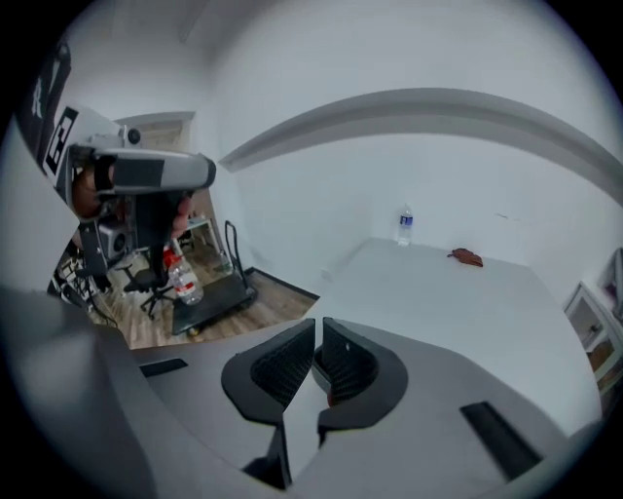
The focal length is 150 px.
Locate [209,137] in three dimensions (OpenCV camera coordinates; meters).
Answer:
(-0.965, -1.004, 1.011)

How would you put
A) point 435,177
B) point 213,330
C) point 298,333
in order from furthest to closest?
point 213,330 > point 435,177 > point 298,333

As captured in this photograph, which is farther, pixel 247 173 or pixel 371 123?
pixel 247 173

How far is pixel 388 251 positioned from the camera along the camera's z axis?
655mm

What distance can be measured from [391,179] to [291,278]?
1.148m

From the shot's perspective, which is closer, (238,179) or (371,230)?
(371,230)

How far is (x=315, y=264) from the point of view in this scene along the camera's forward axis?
1.143m

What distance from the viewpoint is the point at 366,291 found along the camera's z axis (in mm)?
453

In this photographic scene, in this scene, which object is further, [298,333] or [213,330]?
[213,330]

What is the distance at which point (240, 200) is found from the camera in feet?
4.472

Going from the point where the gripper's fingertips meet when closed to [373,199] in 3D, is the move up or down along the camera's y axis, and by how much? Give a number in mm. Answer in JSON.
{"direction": "up", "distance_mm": 302}

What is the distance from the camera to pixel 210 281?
1.566 metres

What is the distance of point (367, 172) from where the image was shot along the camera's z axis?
69.0cm

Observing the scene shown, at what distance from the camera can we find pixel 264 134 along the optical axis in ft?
2.582

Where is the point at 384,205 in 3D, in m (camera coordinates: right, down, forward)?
(0.367, -0.214, 0.711)

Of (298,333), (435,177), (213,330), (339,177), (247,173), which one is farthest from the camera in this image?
(247,173)

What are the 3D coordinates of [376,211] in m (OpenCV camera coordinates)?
(0.338, -0.184, 0.749)

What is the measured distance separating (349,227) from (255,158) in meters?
0.939

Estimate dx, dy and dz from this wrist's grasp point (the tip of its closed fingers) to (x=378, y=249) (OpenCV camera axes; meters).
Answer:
(0.329, -0.038, 0.592)

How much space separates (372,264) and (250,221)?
123.6 cm

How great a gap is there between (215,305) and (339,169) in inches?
52.90

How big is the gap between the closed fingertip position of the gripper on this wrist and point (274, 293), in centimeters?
135.2

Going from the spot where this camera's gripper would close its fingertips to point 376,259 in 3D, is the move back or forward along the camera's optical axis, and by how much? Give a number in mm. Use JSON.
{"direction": "forward", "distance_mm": 510}

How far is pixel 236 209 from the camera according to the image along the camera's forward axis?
4.681 feet

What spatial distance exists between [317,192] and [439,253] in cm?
75.5

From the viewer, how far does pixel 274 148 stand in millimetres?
926

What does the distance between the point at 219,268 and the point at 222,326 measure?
1.047 m
